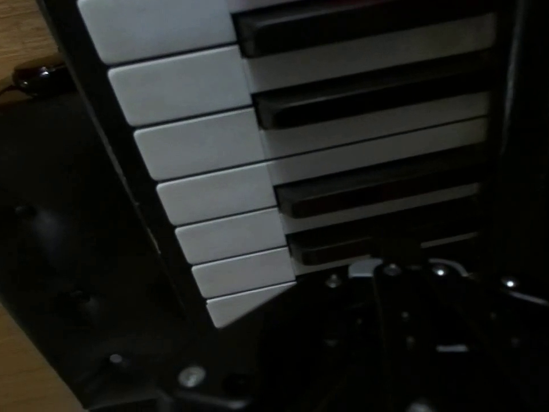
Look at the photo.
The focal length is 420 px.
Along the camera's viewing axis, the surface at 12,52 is eighty-nine centimetres out.
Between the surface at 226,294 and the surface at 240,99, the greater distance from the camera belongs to the surface at 226,294.
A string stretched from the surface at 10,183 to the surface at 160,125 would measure forty-one centimetres.
